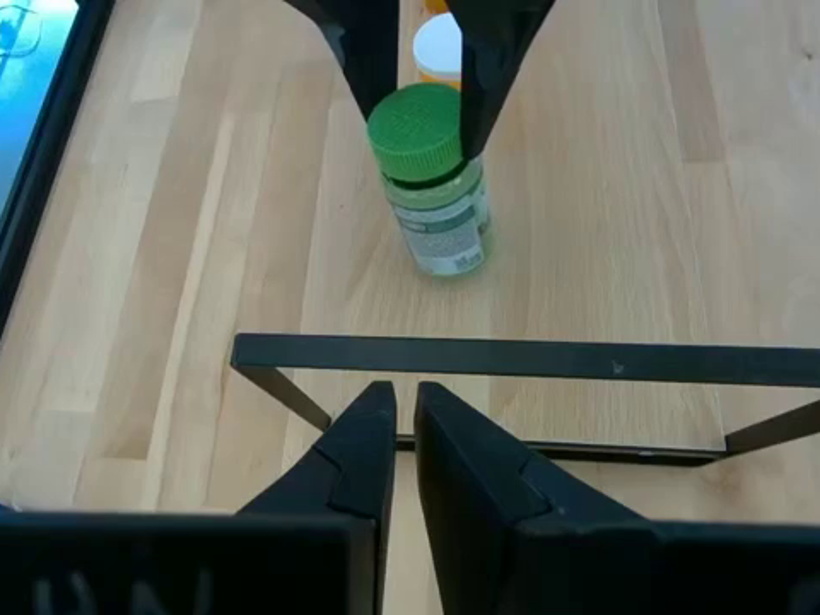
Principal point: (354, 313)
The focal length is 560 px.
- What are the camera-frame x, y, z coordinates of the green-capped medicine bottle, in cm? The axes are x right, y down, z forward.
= (3.6, -5.5, 24.4)
